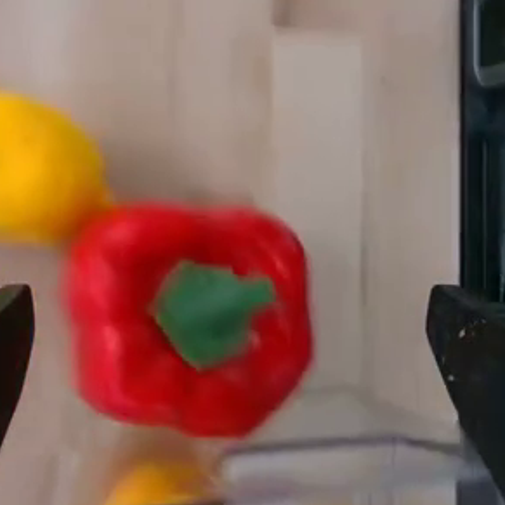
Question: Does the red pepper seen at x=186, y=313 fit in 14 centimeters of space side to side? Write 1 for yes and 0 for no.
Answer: 1

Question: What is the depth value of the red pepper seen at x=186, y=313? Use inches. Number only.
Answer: 6.0

